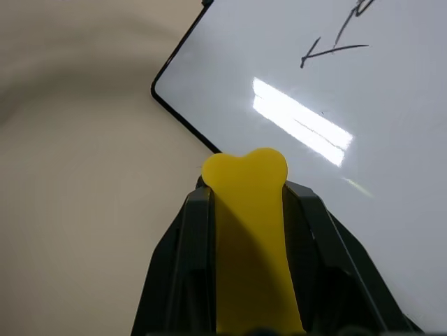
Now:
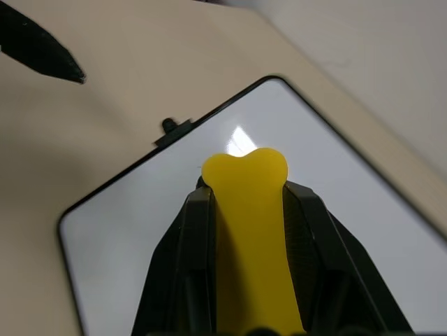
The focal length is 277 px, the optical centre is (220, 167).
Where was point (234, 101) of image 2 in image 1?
out of view
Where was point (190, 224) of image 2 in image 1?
on the gripper
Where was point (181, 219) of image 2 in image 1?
on the gripper
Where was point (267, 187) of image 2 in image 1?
moved
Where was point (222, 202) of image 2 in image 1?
moved
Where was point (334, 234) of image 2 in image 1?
on the gripper
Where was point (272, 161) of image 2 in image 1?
moved
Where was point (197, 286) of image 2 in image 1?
on the gripper
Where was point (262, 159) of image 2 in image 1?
moved
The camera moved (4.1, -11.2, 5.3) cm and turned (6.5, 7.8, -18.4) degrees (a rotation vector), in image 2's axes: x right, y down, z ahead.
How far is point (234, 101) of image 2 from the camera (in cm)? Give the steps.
In image 1: out of view, so can't triangulate
Depth by eye ≈ 20.8 cm
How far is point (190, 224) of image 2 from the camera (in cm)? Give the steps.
In image 1: it moves with the camera, so can't triangulate
Depth by eye ≈ 7.3 cm
